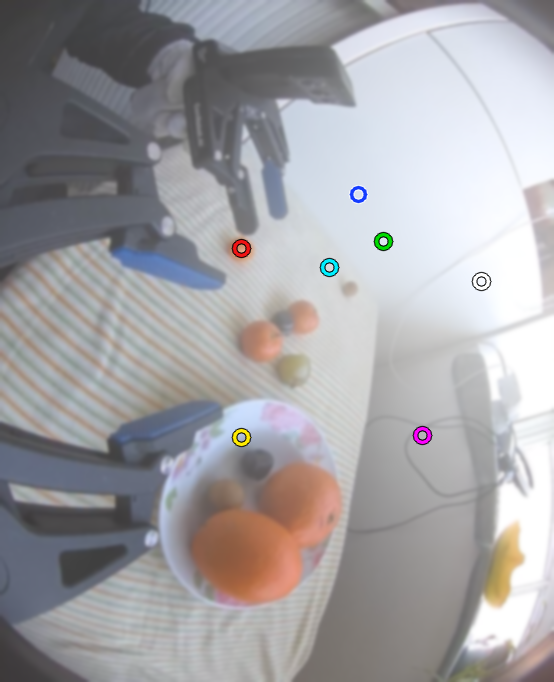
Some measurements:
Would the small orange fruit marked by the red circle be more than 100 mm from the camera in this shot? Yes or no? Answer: yes
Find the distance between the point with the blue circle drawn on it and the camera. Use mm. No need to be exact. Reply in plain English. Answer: Estimated at 389 mm.
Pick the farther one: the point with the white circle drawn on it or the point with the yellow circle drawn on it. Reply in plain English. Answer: It would be the point with the white circle drawn on it.
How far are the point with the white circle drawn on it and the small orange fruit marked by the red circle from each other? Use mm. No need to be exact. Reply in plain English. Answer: About 475 mm.
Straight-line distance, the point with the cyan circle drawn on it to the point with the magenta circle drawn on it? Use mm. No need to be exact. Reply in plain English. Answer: My estimate is 377 mm.
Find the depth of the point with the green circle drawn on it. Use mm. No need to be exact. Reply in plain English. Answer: Close to 439 mm.
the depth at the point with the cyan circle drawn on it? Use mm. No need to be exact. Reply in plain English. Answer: Its depth is about 419 mm.
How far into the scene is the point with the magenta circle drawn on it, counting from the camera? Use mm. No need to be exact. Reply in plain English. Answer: About 456 mm from the camera.
